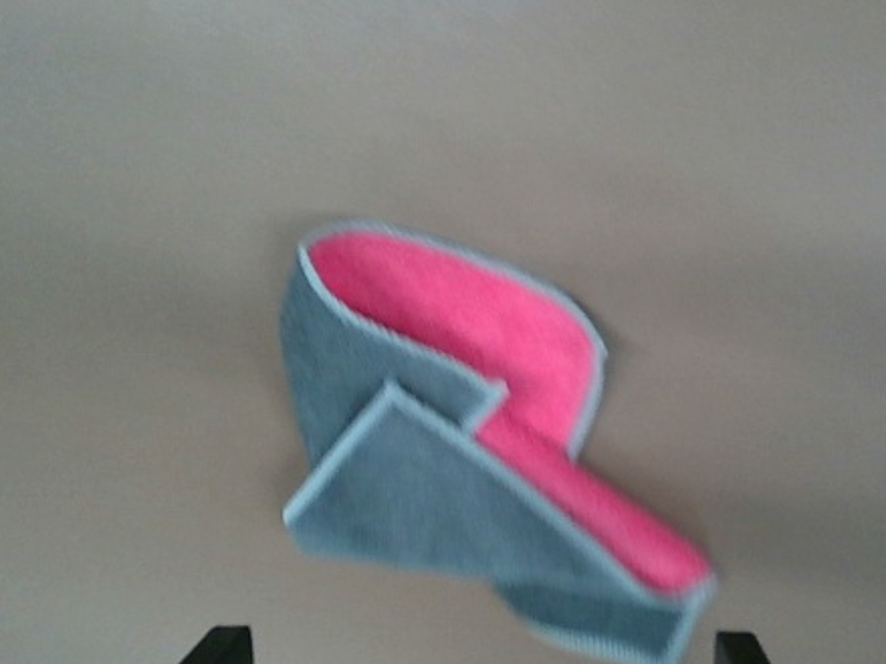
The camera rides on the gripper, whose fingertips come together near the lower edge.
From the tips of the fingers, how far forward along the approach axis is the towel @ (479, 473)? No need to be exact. around 15 centimetres
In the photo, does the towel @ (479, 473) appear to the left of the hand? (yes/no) yes
